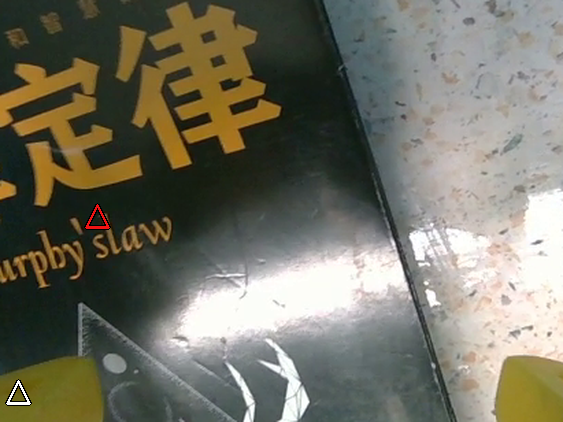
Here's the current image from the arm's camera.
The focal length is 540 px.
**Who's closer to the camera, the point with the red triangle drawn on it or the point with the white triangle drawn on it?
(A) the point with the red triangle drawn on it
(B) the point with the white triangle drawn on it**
B

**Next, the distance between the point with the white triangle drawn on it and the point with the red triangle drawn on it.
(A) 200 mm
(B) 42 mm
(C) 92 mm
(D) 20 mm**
B

